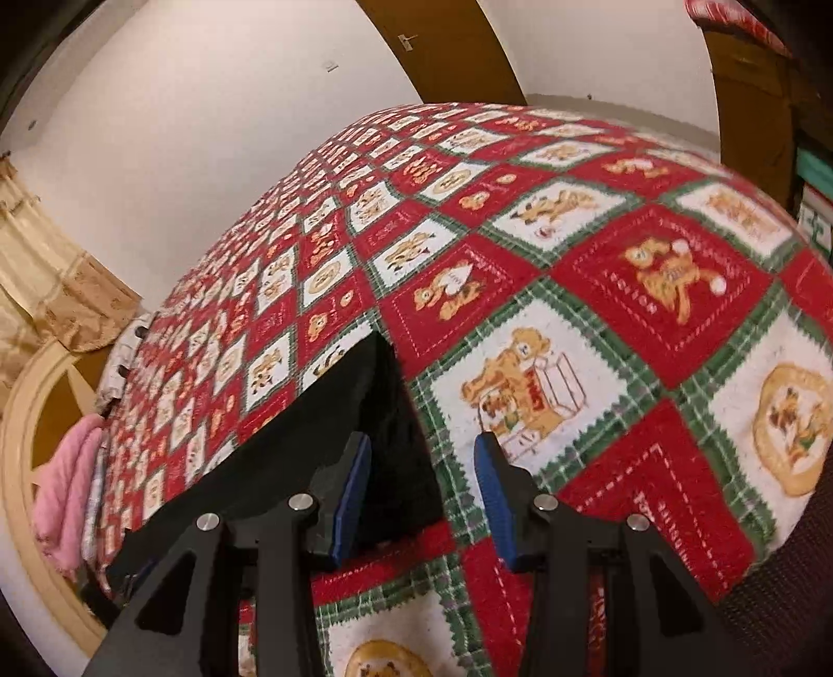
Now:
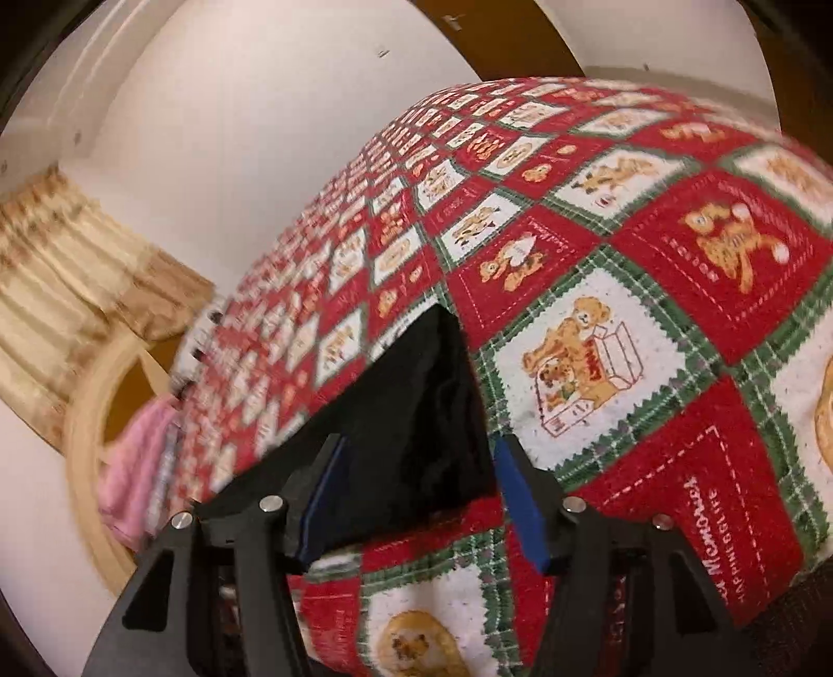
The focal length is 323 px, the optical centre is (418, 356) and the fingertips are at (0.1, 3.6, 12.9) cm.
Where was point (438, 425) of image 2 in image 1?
[383, 452]
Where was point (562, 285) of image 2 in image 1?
[500, 315]
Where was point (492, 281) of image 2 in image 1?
[427, 309]
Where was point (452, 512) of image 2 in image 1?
[401, 542]
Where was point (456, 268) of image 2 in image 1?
[389, 295]
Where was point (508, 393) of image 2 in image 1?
[449, 424]
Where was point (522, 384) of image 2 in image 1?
[463, 414]
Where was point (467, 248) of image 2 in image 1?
[400, 274]
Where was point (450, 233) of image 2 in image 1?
[382, 257]
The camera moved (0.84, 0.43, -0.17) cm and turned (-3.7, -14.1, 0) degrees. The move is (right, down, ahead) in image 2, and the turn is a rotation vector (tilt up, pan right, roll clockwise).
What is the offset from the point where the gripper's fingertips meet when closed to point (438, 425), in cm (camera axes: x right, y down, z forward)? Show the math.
Match in image 1: (383, 452)
Lens distortion: too large to triangulate
Depth by eye ≈ 15.2 cm
Right of the camera = (x − centre x) × depth ÷ focal length = (438 − 418) × 15.2 ÷ 323 = 0.9 cm
Down from the camera = (y − centre y) × depth ÷ focal length = (425 − 356) × 15.2 ÷ 323 = 3.2 cm
From the fingertips = (right, down, depth) − fingertips = (0.9, 3.2, 15.2) − (0.1, 3.6, 12.9) = (0.8, -0.4, 2.3) cm
Is that point where the fingertips would close? no
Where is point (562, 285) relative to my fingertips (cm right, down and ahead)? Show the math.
Match in image 1: (500, 315)
Lens distortion: too large to triangulate
Depth by eye ≈ 14.1 cm
Right of the camera ≈ 6.9 cm
Down from the camera ≈ -3.4 cm
From the fingertips = (right, down, depth) − fingertips = (6.9, -3.4, 14.1) − (0.1, 3.6, 12.9) = (6.8, -7.0, 1.2) cm
Is that point where the fingertips would close? no
